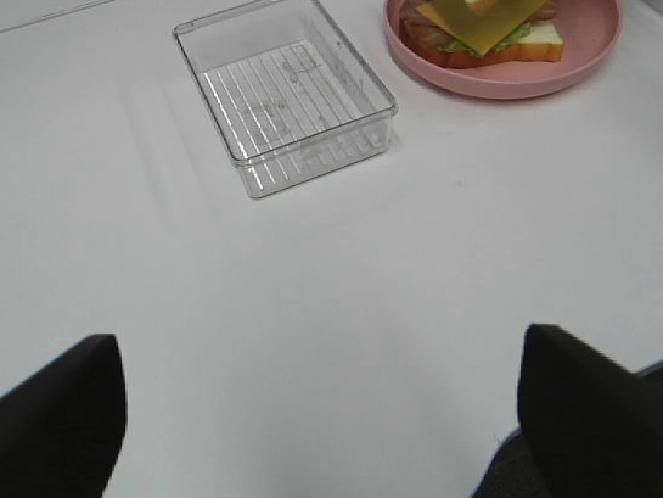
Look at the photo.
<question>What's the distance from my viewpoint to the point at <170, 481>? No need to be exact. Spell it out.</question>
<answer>Fourteen inches.</answer>
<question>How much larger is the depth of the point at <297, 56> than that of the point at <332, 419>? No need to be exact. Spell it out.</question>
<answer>Eight inches.</answer>
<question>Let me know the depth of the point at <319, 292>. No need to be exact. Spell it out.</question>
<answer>Sixteen inches.</answer>
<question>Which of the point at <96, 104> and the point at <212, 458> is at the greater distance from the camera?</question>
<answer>The point at <96, 104>.</answer>
